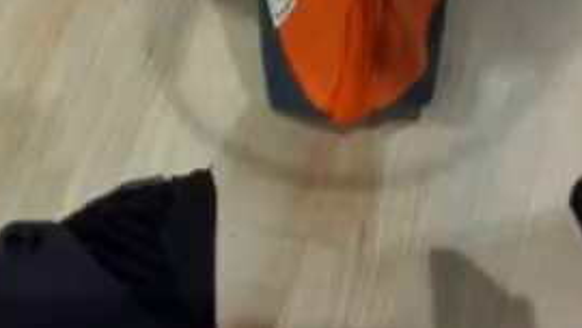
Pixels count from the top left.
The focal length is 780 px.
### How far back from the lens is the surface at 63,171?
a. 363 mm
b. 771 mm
a

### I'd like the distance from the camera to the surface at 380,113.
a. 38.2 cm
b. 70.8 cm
a

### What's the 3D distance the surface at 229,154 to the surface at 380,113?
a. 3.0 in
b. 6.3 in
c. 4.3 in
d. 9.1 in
a

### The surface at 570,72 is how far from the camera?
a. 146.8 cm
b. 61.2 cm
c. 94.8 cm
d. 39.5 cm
d

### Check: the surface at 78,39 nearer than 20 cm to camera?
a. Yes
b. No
b

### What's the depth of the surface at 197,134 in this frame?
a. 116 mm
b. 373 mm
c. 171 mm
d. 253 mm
b

